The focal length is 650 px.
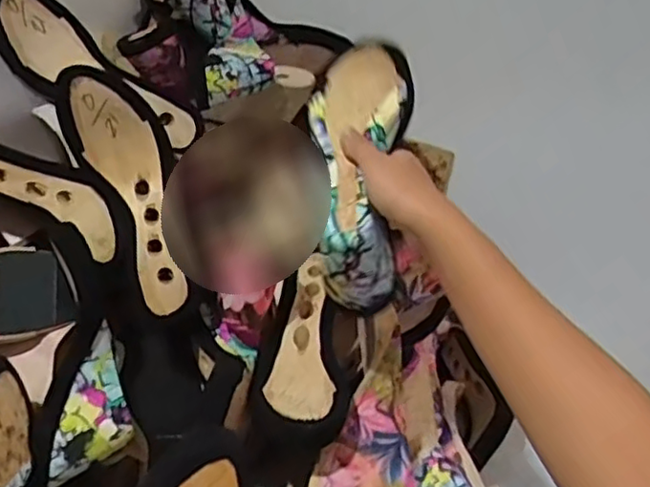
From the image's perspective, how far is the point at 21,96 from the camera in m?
0.727

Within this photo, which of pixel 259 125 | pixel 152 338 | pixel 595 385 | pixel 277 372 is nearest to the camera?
pixel 595 385

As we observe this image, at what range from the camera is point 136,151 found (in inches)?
24.65

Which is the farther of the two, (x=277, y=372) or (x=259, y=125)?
(x=259, y=125)

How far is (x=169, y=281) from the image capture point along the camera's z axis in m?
0.594

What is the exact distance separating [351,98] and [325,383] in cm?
24.7

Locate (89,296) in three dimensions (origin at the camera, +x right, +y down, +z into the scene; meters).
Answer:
(-0.216, 0.049, 0.592)

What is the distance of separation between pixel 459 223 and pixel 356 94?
17.0 cm

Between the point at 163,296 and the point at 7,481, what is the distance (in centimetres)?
19.2

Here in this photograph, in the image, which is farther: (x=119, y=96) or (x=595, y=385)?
(x=119, y=96)

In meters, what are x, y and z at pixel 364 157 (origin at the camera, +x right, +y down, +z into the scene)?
(0.030, -0.065, 0.483)

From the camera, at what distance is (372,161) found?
477 millimetres

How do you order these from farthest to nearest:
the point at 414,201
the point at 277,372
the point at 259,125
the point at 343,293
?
1. the point at 259,125
2. the point at 277,372
3. the point at 343,293
4. the point at 414,201

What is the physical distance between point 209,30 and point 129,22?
202 mm

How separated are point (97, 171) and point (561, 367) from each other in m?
0.457

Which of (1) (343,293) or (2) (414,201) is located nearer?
(2) (414,201)

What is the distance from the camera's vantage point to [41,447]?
1.741ft

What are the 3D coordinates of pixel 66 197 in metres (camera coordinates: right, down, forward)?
(-0.265, -0.047, 0.661)

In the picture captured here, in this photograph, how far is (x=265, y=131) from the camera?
813mm

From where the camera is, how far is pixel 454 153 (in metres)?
0.892

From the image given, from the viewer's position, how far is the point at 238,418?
53.0 centimetres

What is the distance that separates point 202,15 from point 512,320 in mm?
486

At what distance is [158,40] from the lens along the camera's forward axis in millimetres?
680
